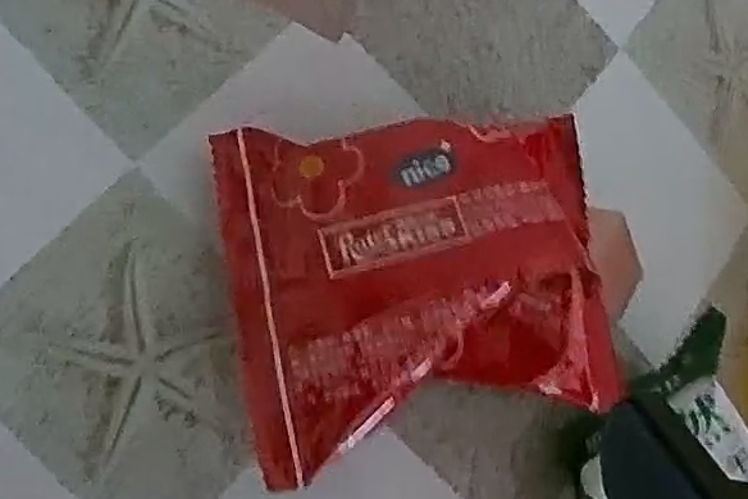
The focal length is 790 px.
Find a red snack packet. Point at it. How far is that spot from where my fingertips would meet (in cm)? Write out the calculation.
Where the fingertips would meet: pixel (277, 382), depth ≈ 13.1 cm
Red snack packet: pixel (384, 259), depth ≈ 14.8 cm
Forward = object depth − fingertip depth = 14.8 − 13.1 = 1.7 cm
Right of the fingertips ≈ 2.0 cm
Down from the fingertips ≈ -1.9 cm
Straight-line distance = √(forward² + right² + down²) = √(1.7² + 2.0² + (-1.9)²) = 3.2 cm
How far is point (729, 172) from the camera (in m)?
0.210
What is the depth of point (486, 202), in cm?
15.0
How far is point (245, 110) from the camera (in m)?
0.186
